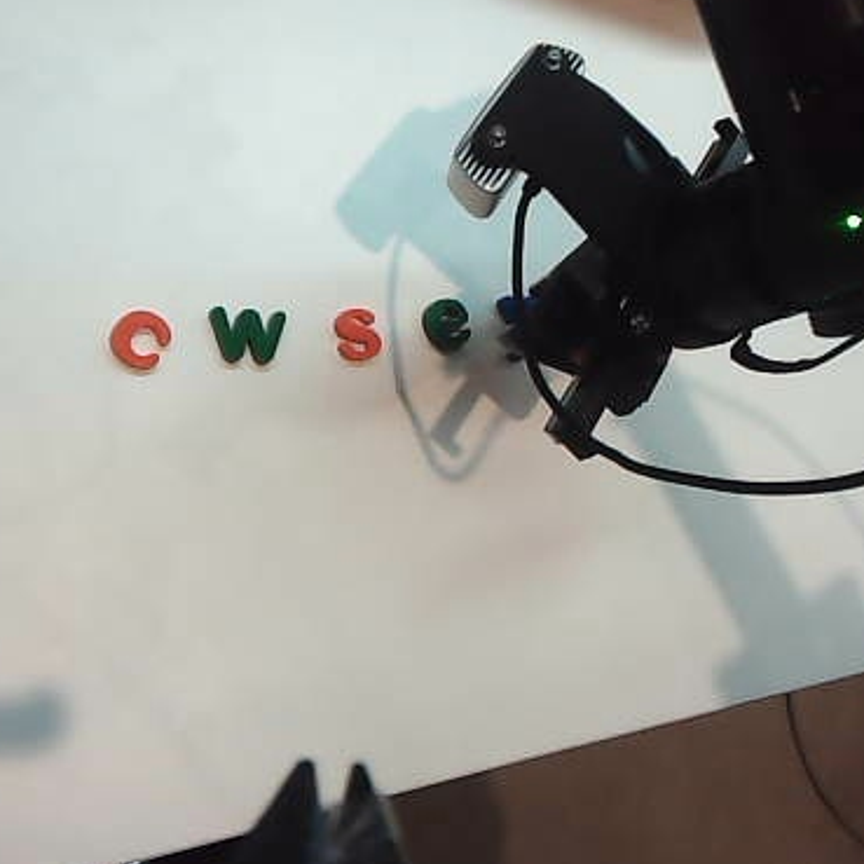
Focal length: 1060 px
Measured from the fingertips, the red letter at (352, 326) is 39.1 cm away.
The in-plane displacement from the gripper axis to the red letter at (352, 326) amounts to 3.0 cm to the left and 13.3 cm down.
